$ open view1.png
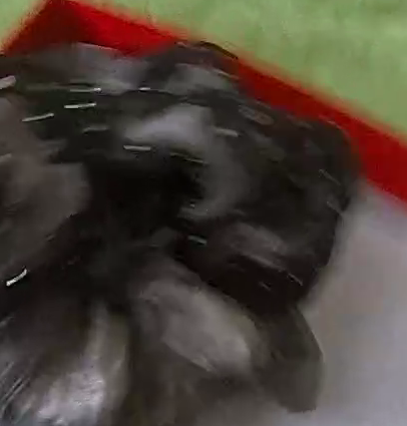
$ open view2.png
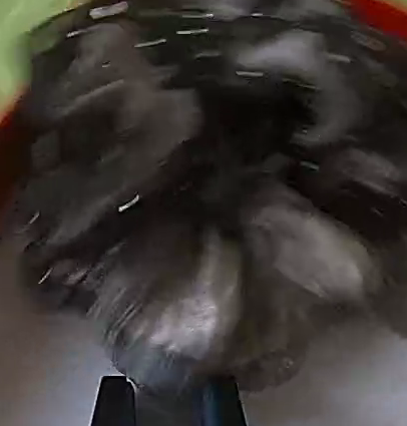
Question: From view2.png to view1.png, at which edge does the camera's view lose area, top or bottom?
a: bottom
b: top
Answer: a: bottom

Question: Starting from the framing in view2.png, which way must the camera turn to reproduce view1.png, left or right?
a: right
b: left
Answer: a: right

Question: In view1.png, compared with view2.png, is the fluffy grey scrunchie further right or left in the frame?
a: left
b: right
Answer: a: left

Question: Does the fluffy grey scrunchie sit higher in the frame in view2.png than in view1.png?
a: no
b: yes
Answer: b: yes

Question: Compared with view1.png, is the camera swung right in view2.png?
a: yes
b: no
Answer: b: no

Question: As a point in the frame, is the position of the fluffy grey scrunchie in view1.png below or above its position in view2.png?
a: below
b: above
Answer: a: below

